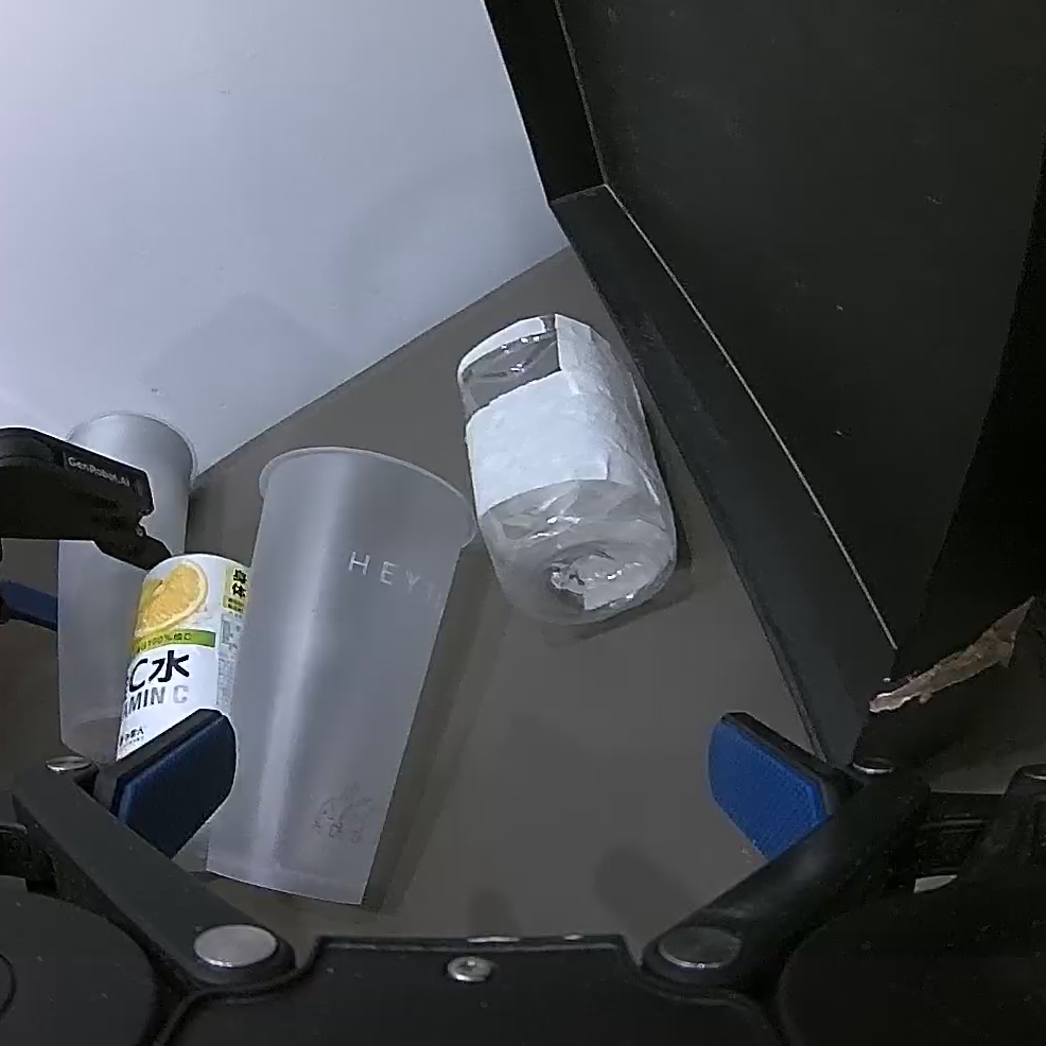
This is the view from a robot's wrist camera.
Query: For the bottle seen at (574,510), is its width over 30 mm? Yes or no?
Result: yes
Query: Tell me if the frosted plastic cup seen at (355,553) is wider than 120 mm. Yes or no?
Result: no
Query: How long is the bottle seen at (574,510) at its longest point? A rough figure will do. Reply in plain English.
Result: The estimated length of the bottle seen at (574,510) is 104 mm.
